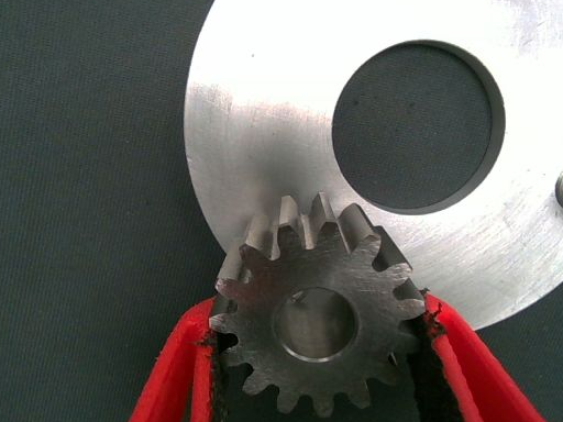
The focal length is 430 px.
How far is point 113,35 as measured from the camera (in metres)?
0.124

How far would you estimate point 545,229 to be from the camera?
0.432 ft

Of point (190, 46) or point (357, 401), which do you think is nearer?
point (357, 401)

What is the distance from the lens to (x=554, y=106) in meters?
0.123

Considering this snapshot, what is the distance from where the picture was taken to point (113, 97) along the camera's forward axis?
127mm

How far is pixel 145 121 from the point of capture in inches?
5.07

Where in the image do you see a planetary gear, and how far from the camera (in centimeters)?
(318, 315), 8.9 centimeters

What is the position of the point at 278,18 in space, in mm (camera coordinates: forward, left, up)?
(118, 1, 54)

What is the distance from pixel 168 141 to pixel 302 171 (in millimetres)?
42

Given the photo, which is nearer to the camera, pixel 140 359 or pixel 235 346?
pixel 235 346

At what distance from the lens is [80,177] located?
5.25 inches

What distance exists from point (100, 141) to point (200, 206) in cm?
3.7

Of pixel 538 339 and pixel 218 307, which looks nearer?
pixel 218 307

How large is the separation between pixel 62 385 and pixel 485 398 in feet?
0.468

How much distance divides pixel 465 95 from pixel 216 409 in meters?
0.111

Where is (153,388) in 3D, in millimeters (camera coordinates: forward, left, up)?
(68, 21, -29)

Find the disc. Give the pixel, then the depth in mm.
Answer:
(251,144), 127 mm

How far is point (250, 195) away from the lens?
0.130 meters

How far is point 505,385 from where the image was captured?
0.222ft
